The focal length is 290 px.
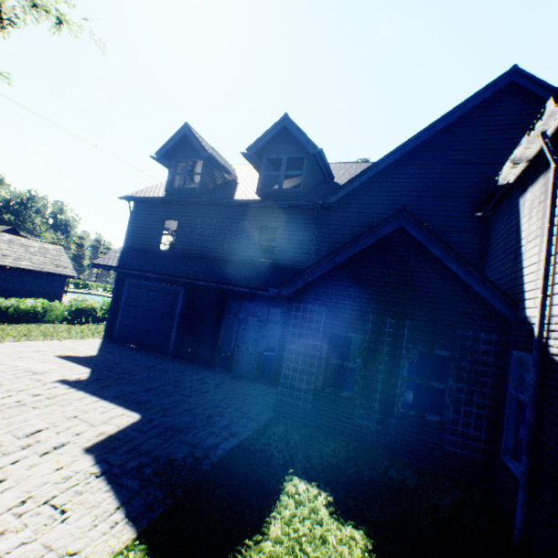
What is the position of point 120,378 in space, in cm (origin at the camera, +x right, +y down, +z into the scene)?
(-475, 297, 884)

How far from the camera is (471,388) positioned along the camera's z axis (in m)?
6.41

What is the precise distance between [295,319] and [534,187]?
601 cm

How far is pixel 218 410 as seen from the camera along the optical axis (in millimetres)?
7626

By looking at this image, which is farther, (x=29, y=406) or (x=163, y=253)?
(x=163, y=253)

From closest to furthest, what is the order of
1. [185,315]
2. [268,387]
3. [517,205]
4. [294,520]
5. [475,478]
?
[294,520], [475,478], [517,205], [268,387], [185,315]

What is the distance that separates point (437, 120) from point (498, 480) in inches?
389

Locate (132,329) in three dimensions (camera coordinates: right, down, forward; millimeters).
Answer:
(-6793, 2351, 13676)

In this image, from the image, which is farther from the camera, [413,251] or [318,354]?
[318,354]

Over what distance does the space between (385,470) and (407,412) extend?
4.68 feet

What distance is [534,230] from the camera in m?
5.51

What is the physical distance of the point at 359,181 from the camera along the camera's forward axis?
1021 centimetres

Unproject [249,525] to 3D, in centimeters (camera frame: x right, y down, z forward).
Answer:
(-42, 347, 410)

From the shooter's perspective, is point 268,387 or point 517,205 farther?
point 268,387

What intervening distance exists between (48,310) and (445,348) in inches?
950

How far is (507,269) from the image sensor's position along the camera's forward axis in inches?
264

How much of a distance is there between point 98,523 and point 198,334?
8.50 metres

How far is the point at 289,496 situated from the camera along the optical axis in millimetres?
4486

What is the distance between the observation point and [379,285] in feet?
24.5

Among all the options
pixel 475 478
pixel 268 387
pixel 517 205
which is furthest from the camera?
pixel 268 387

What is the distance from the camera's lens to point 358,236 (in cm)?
723

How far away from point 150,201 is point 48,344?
7284 millimetres

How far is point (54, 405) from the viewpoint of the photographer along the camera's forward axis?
6584mm
